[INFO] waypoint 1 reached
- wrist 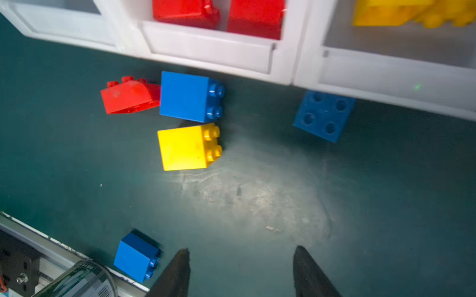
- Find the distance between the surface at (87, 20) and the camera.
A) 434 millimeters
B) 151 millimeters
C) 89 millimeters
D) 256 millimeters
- B
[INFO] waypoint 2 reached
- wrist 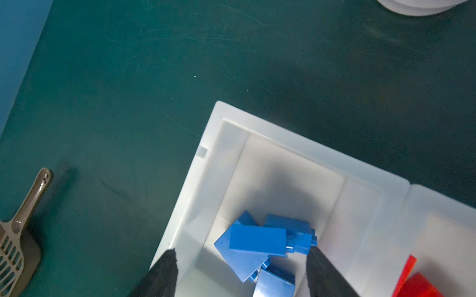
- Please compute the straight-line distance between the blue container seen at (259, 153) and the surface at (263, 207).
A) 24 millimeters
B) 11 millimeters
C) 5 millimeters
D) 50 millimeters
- D
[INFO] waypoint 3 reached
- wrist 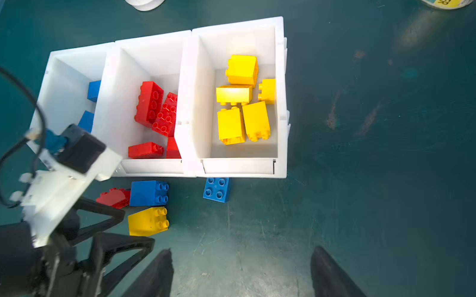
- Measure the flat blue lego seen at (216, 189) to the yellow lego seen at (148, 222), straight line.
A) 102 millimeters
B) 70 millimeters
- A
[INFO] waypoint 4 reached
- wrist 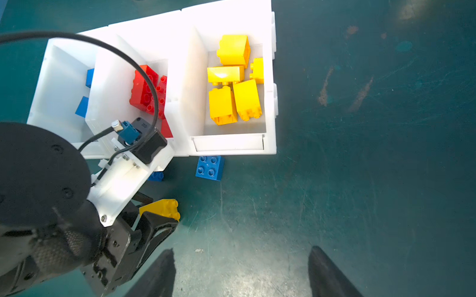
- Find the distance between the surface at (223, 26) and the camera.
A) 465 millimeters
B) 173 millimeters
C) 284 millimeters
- C
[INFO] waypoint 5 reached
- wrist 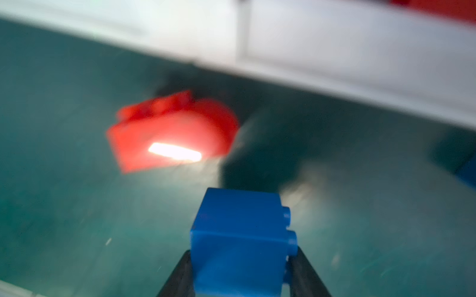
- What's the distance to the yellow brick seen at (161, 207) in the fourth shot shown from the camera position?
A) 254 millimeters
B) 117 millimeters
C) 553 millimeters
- A
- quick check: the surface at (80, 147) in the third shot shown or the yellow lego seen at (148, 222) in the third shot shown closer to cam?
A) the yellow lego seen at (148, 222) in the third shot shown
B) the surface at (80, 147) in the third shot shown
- B
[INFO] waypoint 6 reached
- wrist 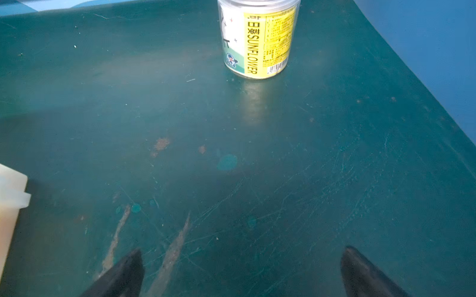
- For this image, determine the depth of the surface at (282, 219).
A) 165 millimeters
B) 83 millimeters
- A
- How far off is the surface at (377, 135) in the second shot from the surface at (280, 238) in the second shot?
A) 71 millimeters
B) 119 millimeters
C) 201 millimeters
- B
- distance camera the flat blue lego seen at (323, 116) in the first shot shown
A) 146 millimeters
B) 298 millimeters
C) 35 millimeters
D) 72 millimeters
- A
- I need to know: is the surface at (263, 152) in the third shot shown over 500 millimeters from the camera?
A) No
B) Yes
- A
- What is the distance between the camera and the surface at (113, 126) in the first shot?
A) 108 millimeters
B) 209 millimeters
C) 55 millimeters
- B
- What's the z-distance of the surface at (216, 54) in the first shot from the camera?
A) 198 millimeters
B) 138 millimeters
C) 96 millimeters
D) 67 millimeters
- B
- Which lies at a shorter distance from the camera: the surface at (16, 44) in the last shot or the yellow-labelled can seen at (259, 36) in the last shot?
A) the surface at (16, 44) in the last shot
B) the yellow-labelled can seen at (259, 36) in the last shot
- B
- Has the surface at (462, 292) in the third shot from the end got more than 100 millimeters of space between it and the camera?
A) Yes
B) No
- A
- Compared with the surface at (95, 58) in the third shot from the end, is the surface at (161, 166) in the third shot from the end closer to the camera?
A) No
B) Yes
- B
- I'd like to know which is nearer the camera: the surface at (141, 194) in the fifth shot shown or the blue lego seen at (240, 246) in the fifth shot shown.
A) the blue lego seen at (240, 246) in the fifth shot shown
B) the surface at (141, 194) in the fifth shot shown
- A
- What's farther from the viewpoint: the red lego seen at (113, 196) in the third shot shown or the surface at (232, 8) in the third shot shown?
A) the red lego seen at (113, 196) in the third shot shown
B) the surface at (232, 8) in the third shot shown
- B
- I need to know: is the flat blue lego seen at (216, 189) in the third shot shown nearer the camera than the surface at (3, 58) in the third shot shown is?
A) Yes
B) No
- A
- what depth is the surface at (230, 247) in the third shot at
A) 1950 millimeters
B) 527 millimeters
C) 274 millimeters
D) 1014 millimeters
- C
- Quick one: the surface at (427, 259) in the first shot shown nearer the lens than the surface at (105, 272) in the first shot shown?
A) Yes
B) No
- A
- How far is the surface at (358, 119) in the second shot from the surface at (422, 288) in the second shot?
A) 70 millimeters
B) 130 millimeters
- B
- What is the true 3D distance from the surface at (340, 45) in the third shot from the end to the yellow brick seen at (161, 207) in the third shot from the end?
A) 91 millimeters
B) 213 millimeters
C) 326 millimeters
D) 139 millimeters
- C
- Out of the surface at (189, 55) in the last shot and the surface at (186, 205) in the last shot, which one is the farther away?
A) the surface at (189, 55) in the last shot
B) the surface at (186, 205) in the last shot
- A
